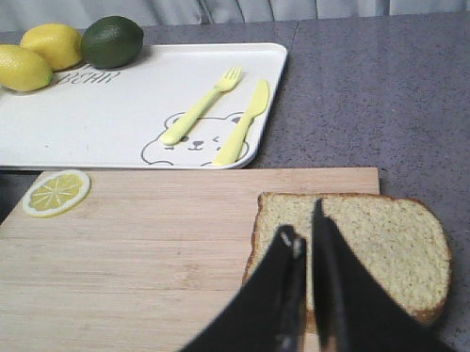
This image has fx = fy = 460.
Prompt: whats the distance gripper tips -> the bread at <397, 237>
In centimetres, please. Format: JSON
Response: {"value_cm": 23.5}

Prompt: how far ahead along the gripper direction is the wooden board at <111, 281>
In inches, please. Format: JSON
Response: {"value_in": 7.5}

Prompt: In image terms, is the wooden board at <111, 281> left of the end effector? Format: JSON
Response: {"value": true}

